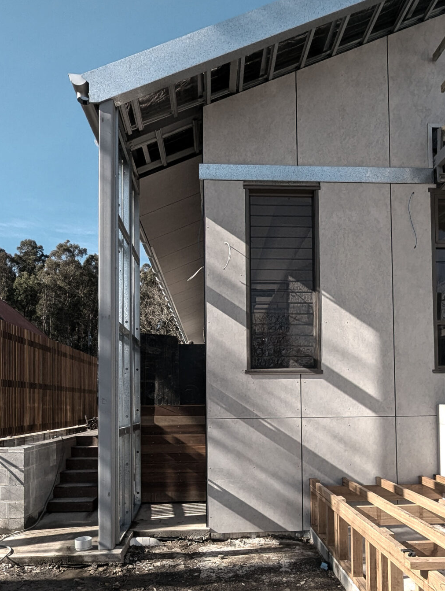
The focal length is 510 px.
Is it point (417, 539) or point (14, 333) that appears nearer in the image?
point (417, 539)

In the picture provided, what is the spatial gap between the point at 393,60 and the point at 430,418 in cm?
447

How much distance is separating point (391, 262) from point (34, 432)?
658cm

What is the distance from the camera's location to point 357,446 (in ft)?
19.5

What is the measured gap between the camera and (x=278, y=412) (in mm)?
6032

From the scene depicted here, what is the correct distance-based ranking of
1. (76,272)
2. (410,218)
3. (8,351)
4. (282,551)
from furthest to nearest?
(76,272), (8,351), (410,218), (282,551)

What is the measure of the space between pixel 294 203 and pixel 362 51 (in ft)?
6.70

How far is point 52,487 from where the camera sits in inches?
283

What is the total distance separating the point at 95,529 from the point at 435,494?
13.2 ft

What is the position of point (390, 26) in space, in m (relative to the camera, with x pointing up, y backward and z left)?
(3.26, -7.00, -2.11)

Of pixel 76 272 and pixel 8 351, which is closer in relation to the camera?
pixel 8 351

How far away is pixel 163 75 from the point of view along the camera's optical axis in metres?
5.76

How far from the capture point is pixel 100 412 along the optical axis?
543 cm

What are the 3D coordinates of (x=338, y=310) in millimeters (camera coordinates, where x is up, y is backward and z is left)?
(-211, -6302, -1434)

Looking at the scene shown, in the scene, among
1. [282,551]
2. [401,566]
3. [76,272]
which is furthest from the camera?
[76,272]

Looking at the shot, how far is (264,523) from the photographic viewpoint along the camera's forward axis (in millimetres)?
5798

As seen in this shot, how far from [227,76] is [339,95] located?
1.41 metres

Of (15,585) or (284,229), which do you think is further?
(284,229)

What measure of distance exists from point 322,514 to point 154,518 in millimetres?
2471

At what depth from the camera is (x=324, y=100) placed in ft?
22.5

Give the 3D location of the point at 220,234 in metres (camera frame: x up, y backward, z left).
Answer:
(0.70, -6.51, 0.01)

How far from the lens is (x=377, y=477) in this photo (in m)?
5.79

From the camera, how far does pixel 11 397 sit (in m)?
8.04
